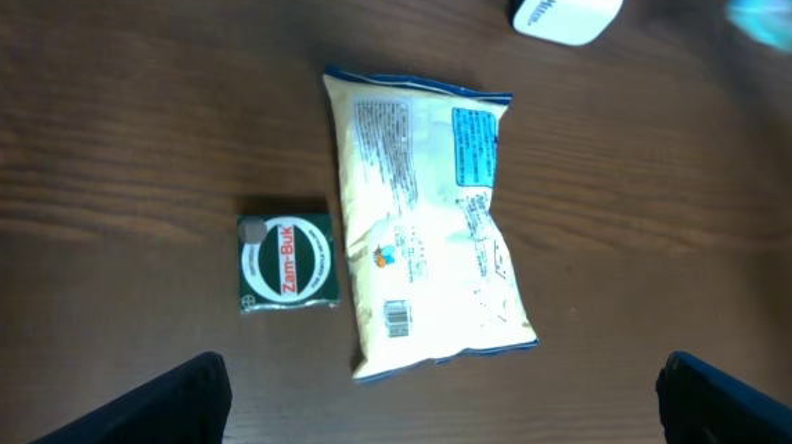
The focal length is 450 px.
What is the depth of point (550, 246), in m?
0.393
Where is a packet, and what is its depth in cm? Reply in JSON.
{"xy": [438, 300], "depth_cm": 30.3}
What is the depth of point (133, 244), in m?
0.286
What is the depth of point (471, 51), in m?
0.397
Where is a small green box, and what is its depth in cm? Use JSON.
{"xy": [287, 241], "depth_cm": 29.5}
